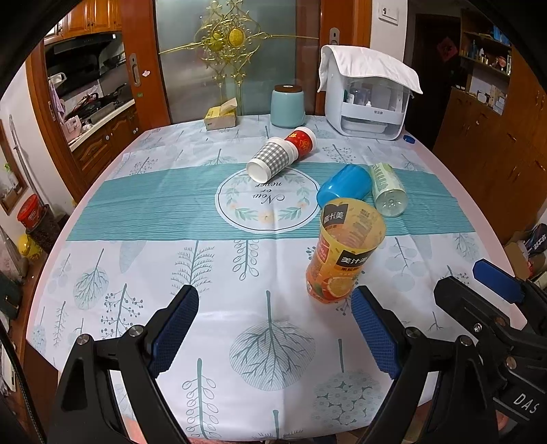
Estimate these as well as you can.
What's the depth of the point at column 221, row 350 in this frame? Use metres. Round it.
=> Approximately 0.22m.
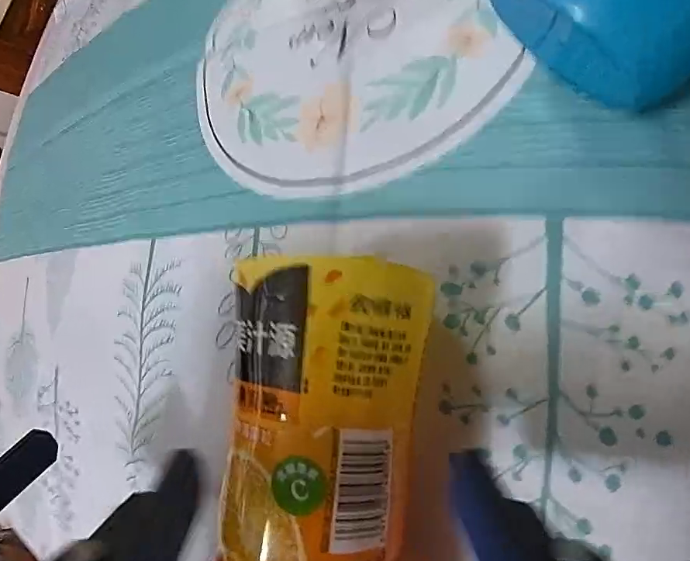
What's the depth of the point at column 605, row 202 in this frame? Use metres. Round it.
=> Approximately 0.14m.
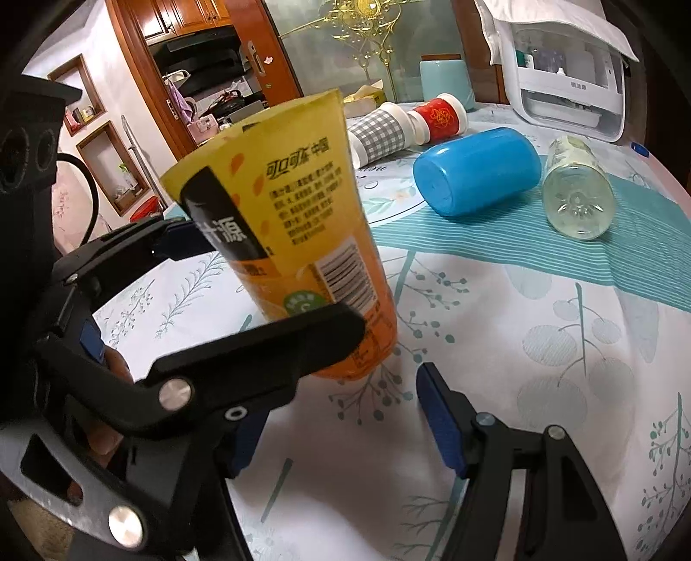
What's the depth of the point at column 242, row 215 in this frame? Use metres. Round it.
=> Approximately 0.06m.
